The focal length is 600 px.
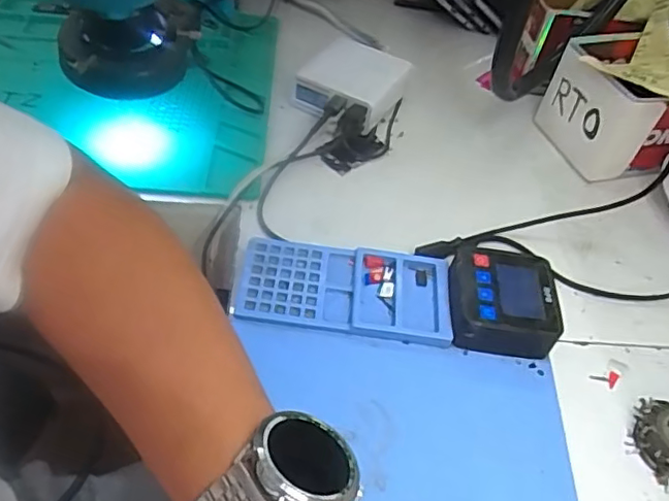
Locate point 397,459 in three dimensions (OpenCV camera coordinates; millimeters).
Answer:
(37, 124, 365)

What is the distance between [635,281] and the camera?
0.49 meters

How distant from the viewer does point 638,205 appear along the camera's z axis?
1.743ft

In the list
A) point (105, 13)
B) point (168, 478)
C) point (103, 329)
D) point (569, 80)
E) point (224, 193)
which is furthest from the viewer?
point (569, 80)

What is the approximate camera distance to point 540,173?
0.56 m

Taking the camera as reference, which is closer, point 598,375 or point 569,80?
point 598,375

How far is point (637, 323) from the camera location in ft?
1.51

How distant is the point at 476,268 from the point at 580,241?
13.7 centimetres

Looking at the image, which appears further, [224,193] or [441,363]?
[224,193]

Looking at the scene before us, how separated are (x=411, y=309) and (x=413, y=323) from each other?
1.3 cm

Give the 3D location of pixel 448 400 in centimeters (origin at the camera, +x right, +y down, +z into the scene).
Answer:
(7.3, 9.6, 39.4)

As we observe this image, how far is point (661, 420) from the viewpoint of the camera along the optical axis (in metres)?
0.39

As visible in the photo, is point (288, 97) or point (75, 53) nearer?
point (75, 53)

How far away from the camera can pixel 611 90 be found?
0.52 m

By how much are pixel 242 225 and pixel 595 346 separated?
0.28 metres

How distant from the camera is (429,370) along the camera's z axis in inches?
15.98

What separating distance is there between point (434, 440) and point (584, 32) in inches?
16.38

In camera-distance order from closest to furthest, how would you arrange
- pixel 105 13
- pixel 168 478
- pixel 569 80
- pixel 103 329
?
1. pixel 168 478
2. pixel 103 329
3. pixel 105 13
4. pixel 569 80

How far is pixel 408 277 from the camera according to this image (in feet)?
1.48

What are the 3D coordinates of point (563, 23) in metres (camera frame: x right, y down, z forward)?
(0.222, -0.223, 0.588)

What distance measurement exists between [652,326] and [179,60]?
0.41 meters

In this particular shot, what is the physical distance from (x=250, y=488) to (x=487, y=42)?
25.13 inches

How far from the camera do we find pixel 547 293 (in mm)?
423
